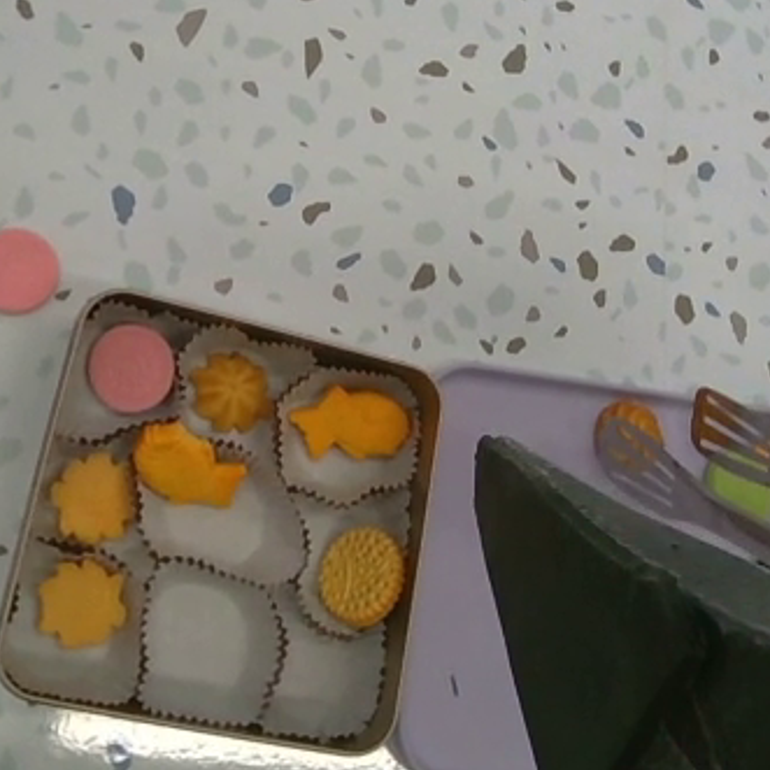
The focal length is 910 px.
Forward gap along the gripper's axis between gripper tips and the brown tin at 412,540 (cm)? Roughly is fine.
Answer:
13 cm
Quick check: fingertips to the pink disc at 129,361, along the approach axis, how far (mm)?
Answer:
197 mm
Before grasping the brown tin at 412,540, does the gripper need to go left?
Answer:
no
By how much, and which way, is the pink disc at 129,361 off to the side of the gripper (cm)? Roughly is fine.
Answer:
left: 5 cm
